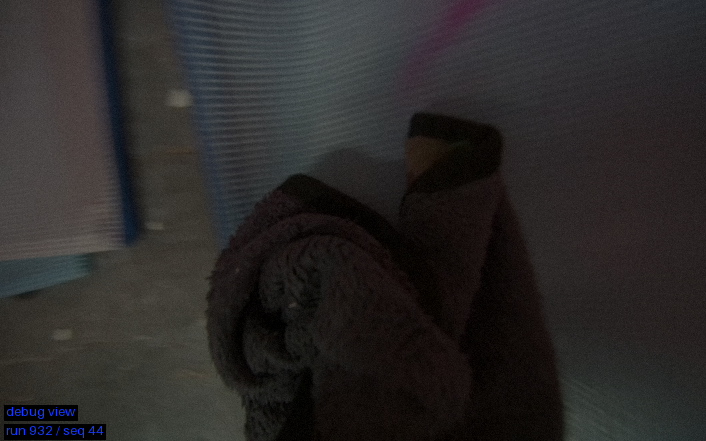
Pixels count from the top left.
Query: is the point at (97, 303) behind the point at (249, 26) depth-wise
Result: yes
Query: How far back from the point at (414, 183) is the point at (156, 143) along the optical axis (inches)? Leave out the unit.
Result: 1.6
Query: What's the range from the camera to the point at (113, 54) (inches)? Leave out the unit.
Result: 5.1
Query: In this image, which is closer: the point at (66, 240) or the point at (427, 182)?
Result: point at (427, 182)
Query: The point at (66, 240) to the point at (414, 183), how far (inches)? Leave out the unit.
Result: 7.9
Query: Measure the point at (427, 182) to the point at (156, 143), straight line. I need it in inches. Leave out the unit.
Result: 5.3
